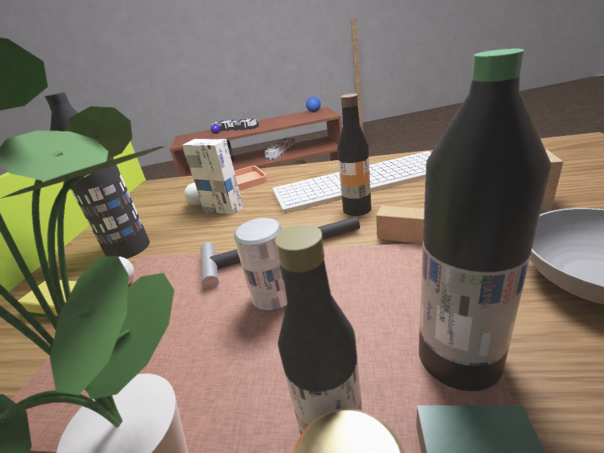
Input: Which of these is closer to the viewer: the can seen at (x=261, y=263) or the surface at (x=192, y=432)?
Output: the surface at (x=192, y=432)
Input: In this picture, how far from the camera is the surface at (x=144, y=389)? A rough figure will do.
Output: about 0.31 metres
Input: Which would the camera see as farther away: the surface at (x=213, y=259) or the bottle seen at (x=314, y=331)?
Output: the surface at (x=213, y=259)
Input: Depth comparison between the surface at (x=349, y=418) and the surface at (x=50, y=298): which is farther?
Output: the surface at (x=50, y=298)
Input: Determine whether the surface at (x=535, y=349) or the surface at (x=302, y=385) is closer to the camera.
Output: the surface at (x=302, y=385)
